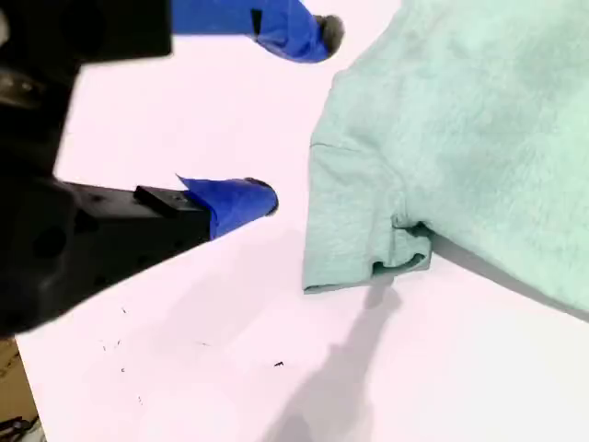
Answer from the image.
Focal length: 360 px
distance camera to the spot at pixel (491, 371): 11.6 cm
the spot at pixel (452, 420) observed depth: 11.7 cm
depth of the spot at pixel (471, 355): 12.1 cm
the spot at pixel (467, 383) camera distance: 11.9 cm
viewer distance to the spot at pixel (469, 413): 11.5 cm
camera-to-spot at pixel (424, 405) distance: 12.4 cm
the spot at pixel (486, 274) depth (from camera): 12.8 cm
